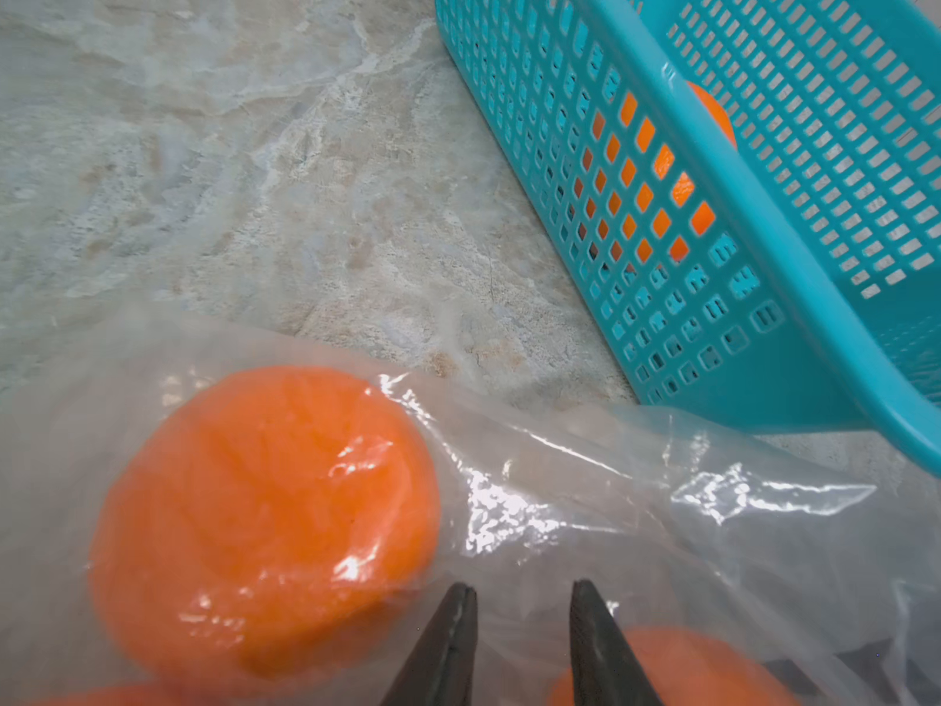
Operator: how far do the fingers have to go forward to get to the basket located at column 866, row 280
A) 6.7 centimetres
B) 19.2 centimetres
C) 11.4 centimetres
D) 4.0 centimetres
Robot: B
Operator: Where does the basket sit laterally compared with the fingertips?
A) 22.6 centimetres left
B) 22.6 centimetres right
Robot: B
